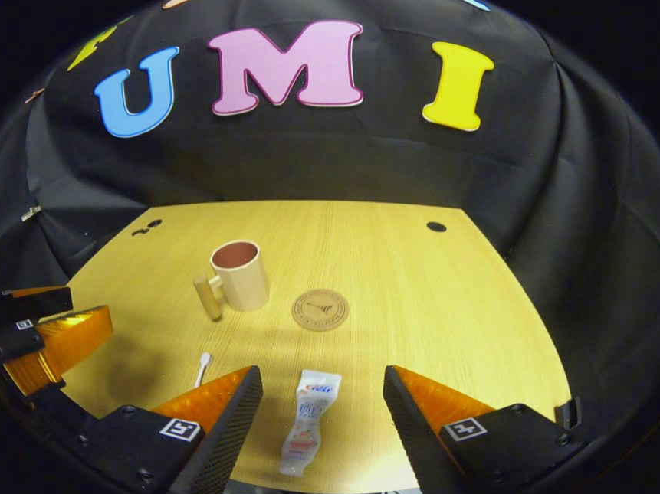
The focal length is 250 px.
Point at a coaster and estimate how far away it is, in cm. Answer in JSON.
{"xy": [318, 305], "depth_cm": 37.6}
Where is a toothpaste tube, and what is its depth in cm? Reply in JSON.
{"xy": [318, 386], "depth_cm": 25.8}
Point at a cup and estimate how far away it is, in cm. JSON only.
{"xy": [237, 258], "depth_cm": 37.7}
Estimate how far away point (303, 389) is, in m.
0.255
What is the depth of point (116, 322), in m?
0.354
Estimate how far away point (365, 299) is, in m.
0.384
